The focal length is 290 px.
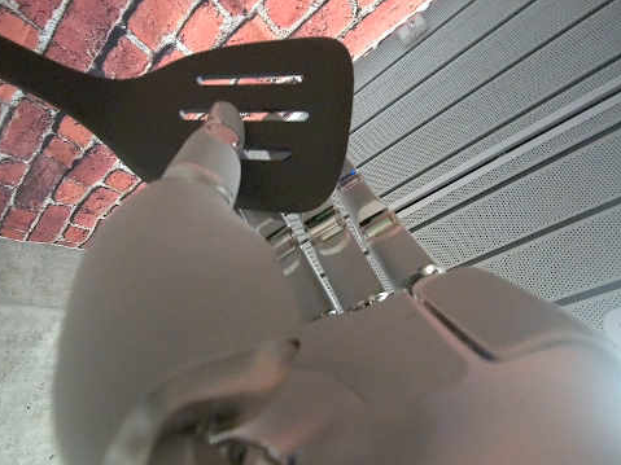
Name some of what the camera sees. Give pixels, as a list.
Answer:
- turner [162, 113]

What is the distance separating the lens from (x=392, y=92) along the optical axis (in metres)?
1.65

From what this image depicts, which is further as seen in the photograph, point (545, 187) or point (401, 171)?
point (401, 171)

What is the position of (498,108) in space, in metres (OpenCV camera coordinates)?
(0.816, -0.500, 1.355)

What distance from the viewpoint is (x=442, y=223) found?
1376mm

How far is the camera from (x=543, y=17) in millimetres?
1304

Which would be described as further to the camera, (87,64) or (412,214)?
(412,214)

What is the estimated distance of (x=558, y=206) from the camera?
3.851 feet

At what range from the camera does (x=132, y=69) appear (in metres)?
0.54

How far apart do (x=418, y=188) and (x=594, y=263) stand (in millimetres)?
666

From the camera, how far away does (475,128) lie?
139.0cm

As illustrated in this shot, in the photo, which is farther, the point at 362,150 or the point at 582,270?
the point at 362,150

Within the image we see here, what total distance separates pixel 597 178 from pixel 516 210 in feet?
0.80

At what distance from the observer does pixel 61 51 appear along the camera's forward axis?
48.1 cm

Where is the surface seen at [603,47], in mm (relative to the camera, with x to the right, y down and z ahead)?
(1057, -618, 1163)

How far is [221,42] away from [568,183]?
1.30m

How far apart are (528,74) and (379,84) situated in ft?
2.22

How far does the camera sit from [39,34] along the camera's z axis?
45.4 cm
